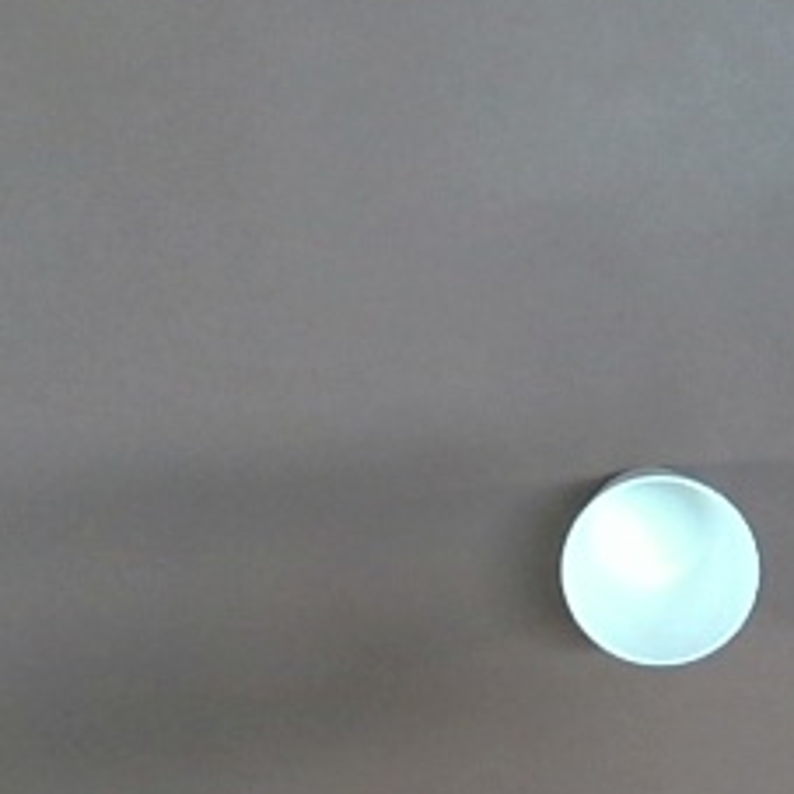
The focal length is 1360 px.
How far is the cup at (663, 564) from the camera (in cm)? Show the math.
True size ≈ 8.3 cm
Endpoints: (618, 654), (703, 485)
Size in pixels = √((703 − 618)² + (654 − 485)²) = 189 px
Distance = focal length × true size / size in pixels = 1360 × 8.3 / 189 = 59.7 cm
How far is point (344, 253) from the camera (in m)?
0.588
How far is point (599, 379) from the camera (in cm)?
59.6
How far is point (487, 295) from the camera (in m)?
0.590
